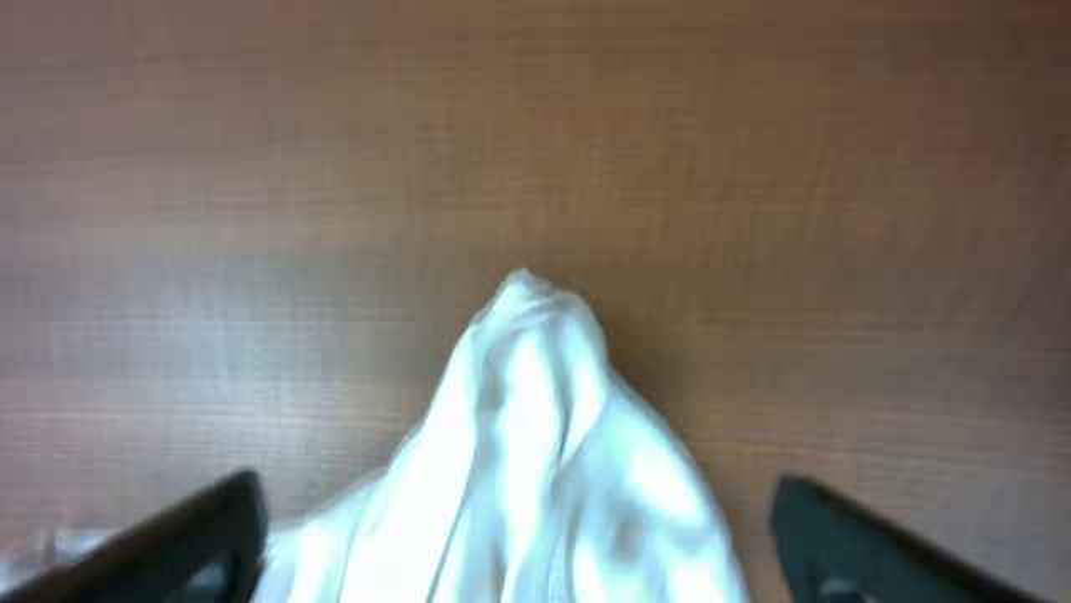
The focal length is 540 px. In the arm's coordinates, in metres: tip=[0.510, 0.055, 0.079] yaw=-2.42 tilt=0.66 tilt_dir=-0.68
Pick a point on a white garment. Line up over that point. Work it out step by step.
White garment: at (538, 501)
Spot straight below the gripper: (556, 472)
Gap right in the image ≈ -0.004 m
Gap up in the image ≈ -0.008 m
Image right, in the arm's axes = (cos(yaw), sin(yaw)) = (cos(-2.42), sin(-2.42)) = (-0.751, -0.661)
Image up, in the arm's axes = (-sin(yaw), cos(yaw)) = (0.661, -0.751)
Move = gap right · image right + gap up · image up = -0.004 · (-0.751, -0.661) + (-0.008) · (0.661, -0.751) = (-0.002, 0.009) m
New position = tip + move = (0.510, 0.055) + (-0.002, 0.009) = (0.508, 0.064) m
Length of the move = √((-0.002)² + 0.009²) = 0.009 m
Already lined up (within 0.02 m)? 0.009 < 0.02, so yes
